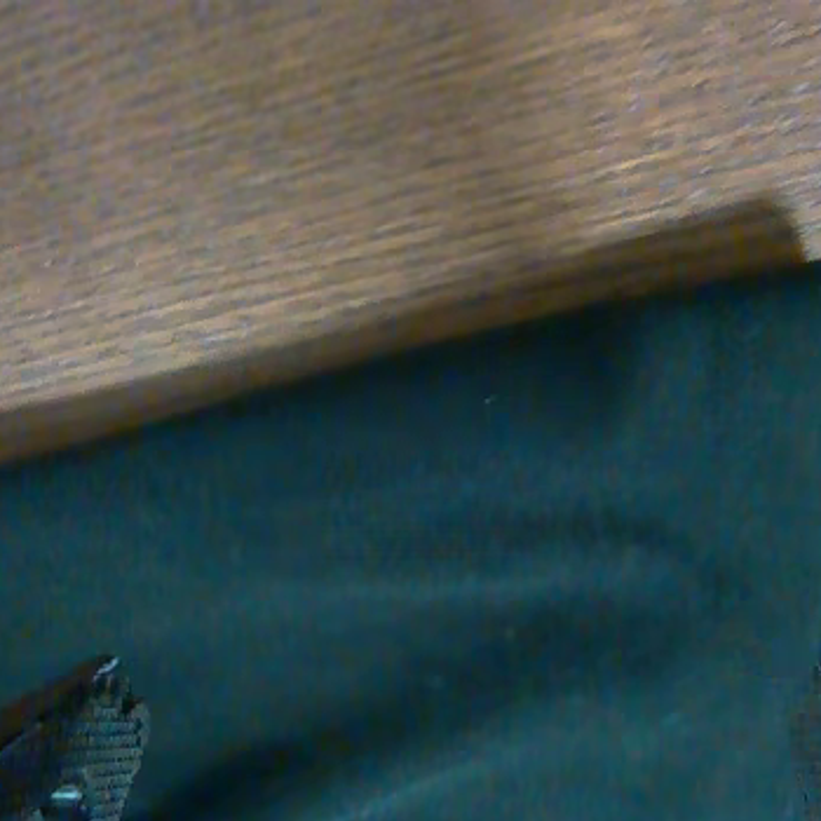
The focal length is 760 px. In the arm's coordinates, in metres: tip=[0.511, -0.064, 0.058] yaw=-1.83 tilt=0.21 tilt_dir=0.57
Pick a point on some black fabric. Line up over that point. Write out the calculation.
Black fabric: pixel (449, 575)
Where the gripper would land: (511, 512)
Offset right in the picture: about -0.013 m
Offset up in the picture: about -0.016 m
Picture right, in the arm's axes = (cos(yaw), sin(yaw)) = (cos(-1.83), sin(-1.83)) = (-0.256, -0.967)
Picture up, in the arm's axes = (-sin(yaw), cos(yaw)) = (0.967, -0.256)
Move = offset right * picture right + offset up * picture up = -0.013 * (-0.256, -0.967) + (-0.016) * (0.967, -0.256) = (-0.012, 0.017) m
Goal = tip + move = (0.511, -0.064) + (-0.012, 0.017) = (0.499, -0.047) m
Length of the move = sqrt((-0.012)^2 + 0.017^2) = 0.021 m
Lined up before moving (within 0.02 m)? 0.021 >= 0.02, so no
